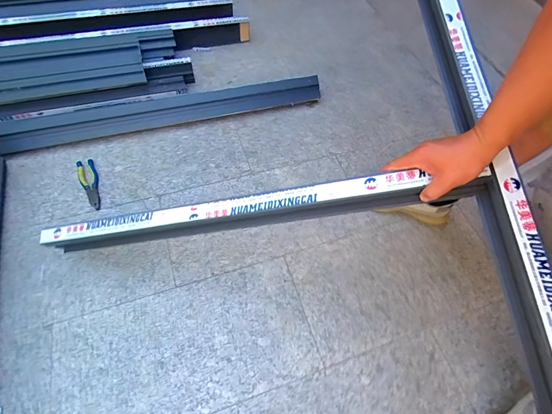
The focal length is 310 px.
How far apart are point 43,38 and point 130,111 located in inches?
22.52

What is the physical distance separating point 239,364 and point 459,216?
780mm

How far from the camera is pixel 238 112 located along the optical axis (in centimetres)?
114.0

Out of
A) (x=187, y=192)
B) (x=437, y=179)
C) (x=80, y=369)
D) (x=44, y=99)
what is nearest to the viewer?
(x=437, y=179)

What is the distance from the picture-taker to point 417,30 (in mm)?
1432

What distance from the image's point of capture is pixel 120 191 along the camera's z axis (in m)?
0.961

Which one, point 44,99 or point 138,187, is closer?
point 138,187

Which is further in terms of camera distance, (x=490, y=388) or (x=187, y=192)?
(x=187, y=192)

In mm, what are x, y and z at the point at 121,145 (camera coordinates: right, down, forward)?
(-529, -209, 1058)

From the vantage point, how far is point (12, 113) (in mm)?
1060

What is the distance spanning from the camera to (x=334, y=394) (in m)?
0.710

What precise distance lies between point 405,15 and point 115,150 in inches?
57.42

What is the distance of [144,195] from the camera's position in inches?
37.79

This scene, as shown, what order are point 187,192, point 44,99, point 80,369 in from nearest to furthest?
point 80,369 → point 187,192 → point 44,99

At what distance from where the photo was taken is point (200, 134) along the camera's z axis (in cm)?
110.1

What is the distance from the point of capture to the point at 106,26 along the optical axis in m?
1.286

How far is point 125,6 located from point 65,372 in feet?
4.965

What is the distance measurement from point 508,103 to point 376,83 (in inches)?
36.63

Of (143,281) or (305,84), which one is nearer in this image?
(143,281)

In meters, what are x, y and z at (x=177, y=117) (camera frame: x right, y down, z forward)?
(-0.347, -0.313, 1.090)

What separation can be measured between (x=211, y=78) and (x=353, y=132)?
0.615 meters

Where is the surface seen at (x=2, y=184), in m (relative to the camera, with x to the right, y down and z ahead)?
(-0.838, -0.068, 0.948)

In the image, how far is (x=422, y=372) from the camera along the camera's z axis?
0.744m
